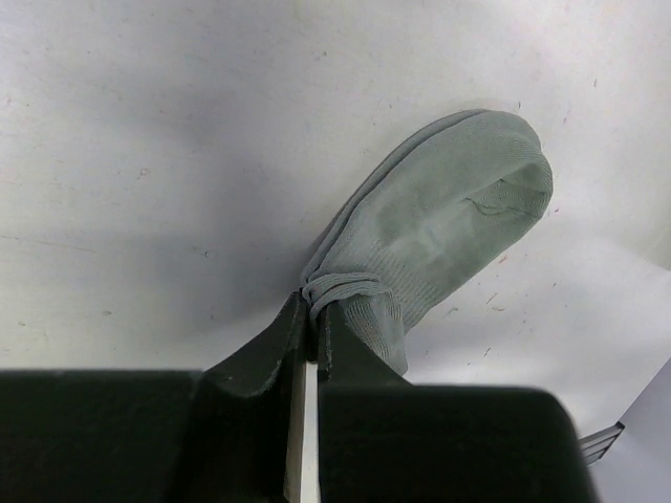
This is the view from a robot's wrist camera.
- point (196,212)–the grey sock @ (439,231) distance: 10.1 centimetres.
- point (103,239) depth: 11.8 centimetres.
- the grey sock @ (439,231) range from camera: 17.7 centimetres.
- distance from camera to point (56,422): 3.2 centimetres.
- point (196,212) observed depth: 12.8 centimetres.
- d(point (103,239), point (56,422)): 9.9 centimetres.
